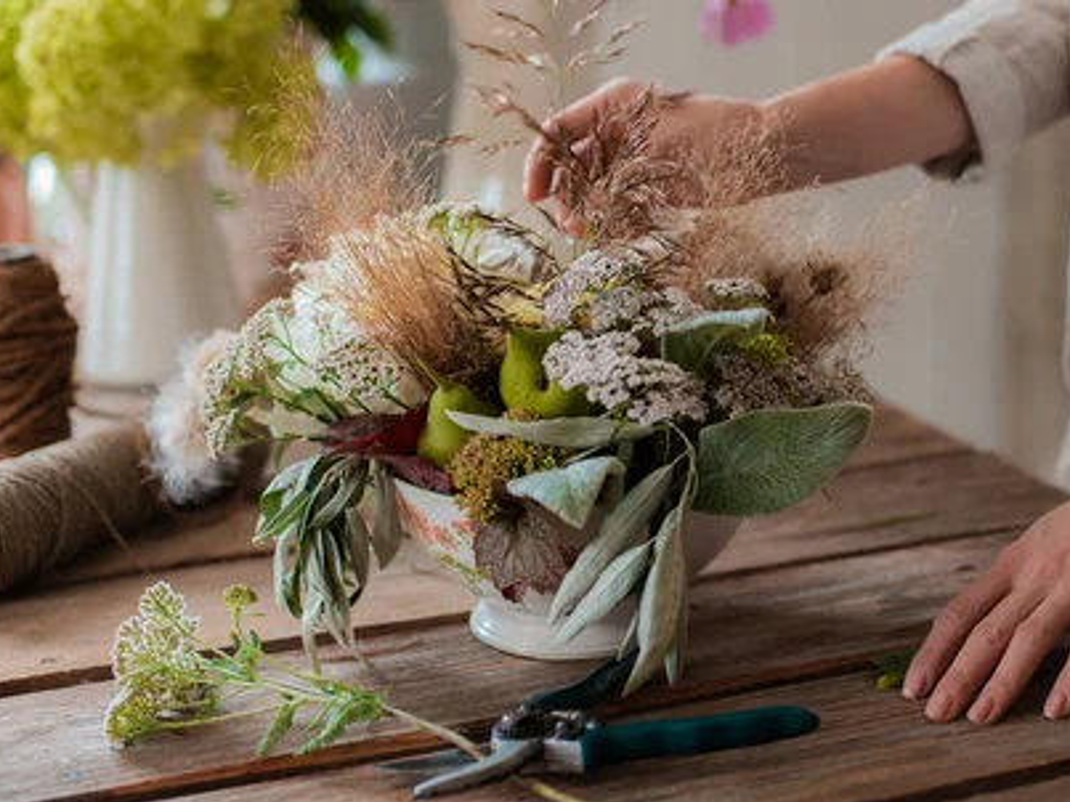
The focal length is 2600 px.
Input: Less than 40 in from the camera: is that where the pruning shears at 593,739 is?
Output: No.
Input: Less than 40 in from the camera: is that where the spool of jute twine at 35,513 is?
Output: No.
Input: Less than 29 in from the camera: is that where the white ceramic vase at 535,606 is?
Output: No.
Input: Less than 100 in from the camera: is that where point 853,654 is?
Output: Yes.
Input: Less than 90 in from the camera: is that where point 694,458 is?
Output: Yes.
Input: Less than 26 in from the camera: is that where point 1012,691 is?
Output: No.
